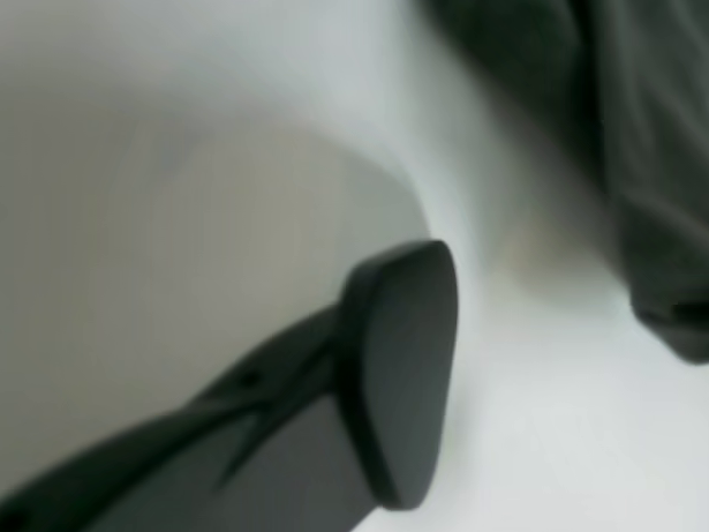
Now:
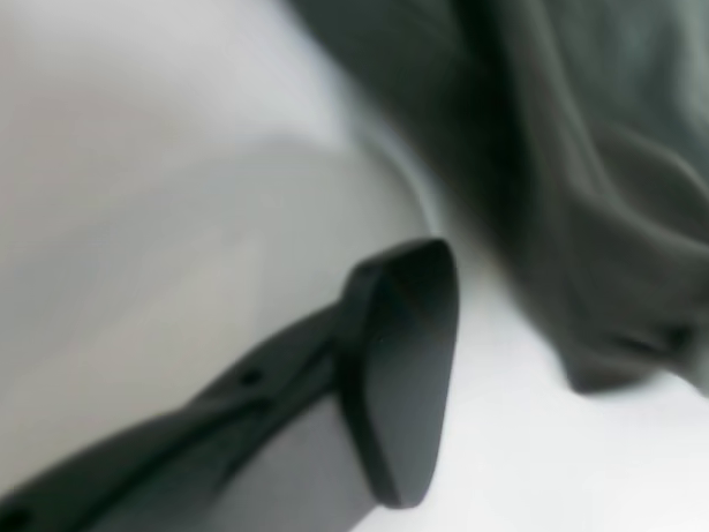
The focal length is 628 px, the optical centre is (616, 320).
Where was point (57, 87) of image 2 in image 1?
[291, 124]
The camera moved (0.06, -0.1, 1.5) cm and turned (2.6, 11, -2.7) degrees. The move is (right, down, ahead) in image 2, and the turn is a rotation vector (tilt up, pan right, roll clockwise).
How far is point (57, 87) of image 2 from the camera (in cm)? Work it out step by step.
Match in image 1: (291, 124)
Lens distortion: too large to triangulate
Depth by eye ≈ 8.8 cm
